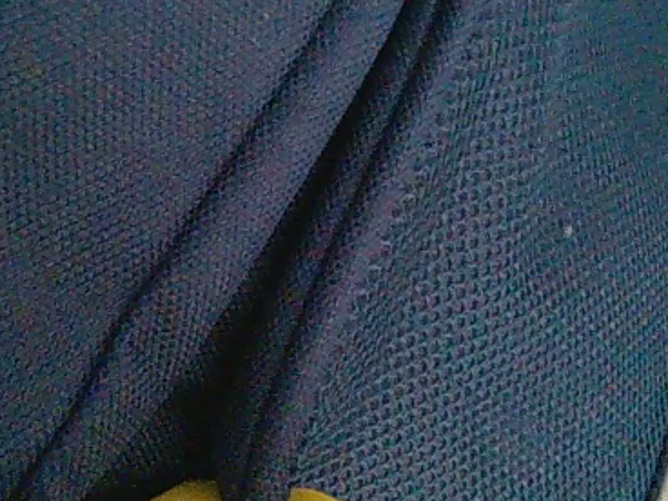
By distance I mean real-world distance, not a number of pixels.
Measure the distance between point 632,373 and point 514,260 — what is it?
3.6 cm

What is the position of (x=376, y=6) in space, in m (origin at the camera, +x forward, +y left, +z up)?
(0.089, -0.005, 0.030)

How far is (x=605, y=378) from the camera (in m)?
0.117

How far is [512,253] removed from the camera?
101 mm

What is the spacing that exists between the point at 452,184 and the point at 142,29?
4.3cm

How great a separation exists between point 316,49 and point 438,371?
44mm

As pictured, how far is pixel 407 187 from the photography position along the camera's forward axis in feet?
0.293

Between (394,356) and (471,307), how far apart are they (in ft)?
0.044

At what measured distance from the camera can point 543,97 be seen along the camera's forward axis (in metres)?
0.103

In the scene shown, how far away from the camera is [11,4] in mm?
68

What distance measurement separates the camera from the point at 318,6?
8.6cm

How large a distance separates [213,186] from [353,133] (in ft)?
0.063

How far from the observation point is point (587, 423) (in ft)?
0.377

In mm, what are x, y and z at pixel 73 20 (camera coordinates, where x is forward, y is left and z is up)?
(71, 27, 24)

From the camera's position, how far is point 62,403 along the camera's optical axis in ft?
0.251

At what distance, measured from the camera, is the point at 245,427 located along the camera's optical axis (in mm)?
83

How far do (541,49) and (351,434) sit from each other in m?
0.058

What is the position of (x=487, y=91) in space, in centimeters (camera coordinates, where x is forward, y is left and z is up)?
(9.6, -2.0, 2.1)

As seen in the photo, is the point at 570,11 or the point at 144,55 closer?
the point at 144,55

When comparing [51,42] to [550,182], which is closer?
[51,42]

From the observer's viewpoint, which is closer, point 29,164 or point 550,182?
point 29,164
